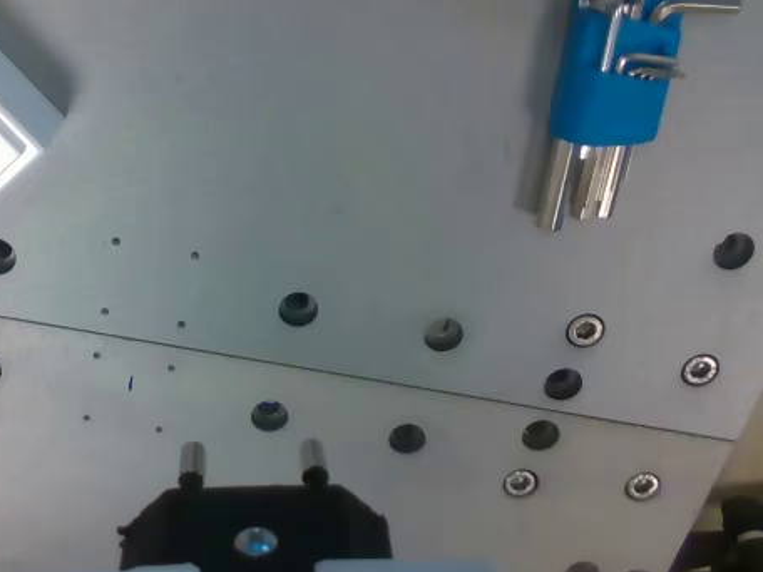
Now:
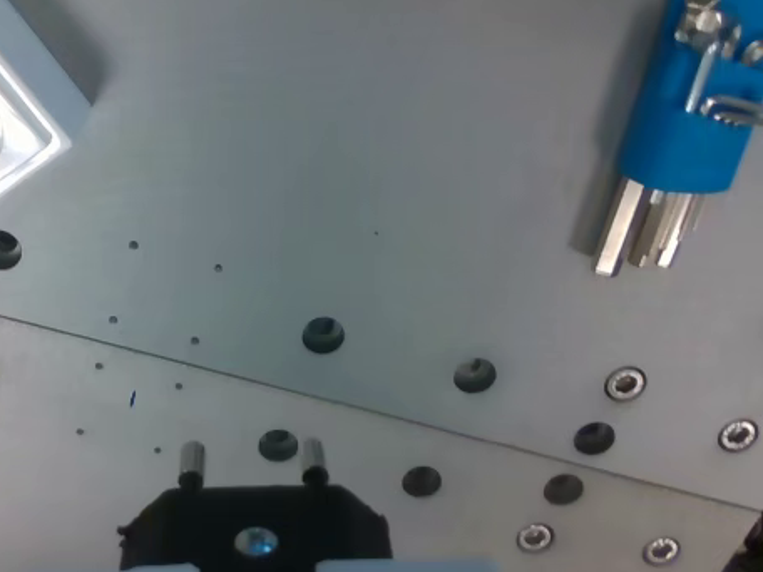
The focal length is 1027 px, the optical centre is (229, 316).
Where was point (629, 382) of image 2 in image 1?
[589, 328]
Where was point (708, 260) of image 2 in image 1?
[648, 207]
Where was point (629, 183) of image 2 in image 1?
[561, 142]
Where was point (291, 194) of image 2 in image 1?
[254, 181]
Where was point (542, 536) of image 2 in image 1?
[527, 481]
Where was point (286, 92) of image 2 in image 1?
[239, 88]
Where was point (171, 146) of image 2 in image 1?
[140, 147]
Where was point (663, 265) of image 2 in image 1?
[603, 215]
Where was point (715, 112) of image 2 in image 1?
[629, 69]
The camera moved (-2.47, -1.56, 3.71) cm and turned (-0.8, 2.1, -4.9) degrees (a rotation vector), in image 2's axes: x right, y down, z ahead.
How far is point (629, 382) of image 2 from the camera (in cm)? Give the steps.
Match in image 1: (589, 328)
Lens distortion: small
With the camera's turn undone = (589, 328) rotated by (0.8, -2.1, 4.9) degrees = (546, 342)
Disparity in x = 546 - 629 = -83 px
Pixels from centre = 546 - 229 = 317 px
Depth = (focal length · move right - pixels from centre · move ahead) / disparity = (1027 · (-2.47) - 317 · 3.71) / (-83) = (-2536.69 - 1176.07) / (-83) = -3712.76 / (-83) = 44.7 cm
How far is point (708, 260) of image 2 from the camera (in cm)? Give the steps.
Match in image 1: (648, 207)
Lens distortion: small
With the camera's turn undone = (648, 207) rotated by (0.8, -2.1, 4.9) degrees = (614, 228)
Disparity in x = 614 - 708 = -94 px
Pixels from centre = 614 - 229 = 385 px
Depth = (focal length · move right - pixels from centre · move ahead) / disparity = (1027 · (-2.47) - 385 · 3.71) / (-94) = (-2536.69 - 1428.35) / (-94) = -3965.04 / (-94) = 42.2 cm
